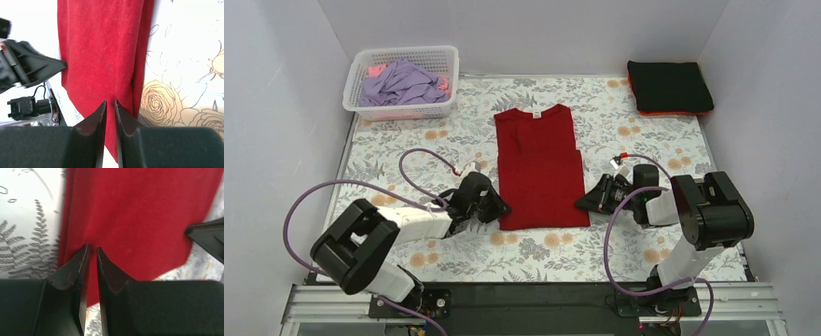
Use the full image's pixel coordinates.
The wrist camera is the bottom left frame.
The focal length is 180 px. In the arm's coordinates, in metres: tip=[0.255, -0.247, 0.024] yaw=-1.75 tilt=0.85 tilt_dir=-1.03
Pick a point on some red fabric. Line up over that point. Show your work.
Red fabric: at (142, 186)
Going straight down, the gripper lands at: (91, 250)
Gap right in the picture ≈ 0.060 m
Gap up in the picture ≈ 0.048 m
Picture right, in the arm's axes = (cos(yaw), sin(yaw)) = (cos(-1.75), sin(-1.75)) = (-0.178, -0.984)
Picture up, in the arm's axes = (-sin(yaw), cos(yaw)) = (0.984, -0.178)
Move = gap right × picture right + gap up × picture up = 0.060 × (-0.178, -0.984) + 0.048 × (0.984, -0.178) = (0.037, -0.068) m
Goal = tip + move = (0.255, -0.247) + (0.037, -0.068) = (0.292, -0.315) m
Length of the move = √(0.037² + (-0.068)²) = 0.077 m
Lined up before moving (within 0.02 m)? 0.077 ≥ 0.02, so no
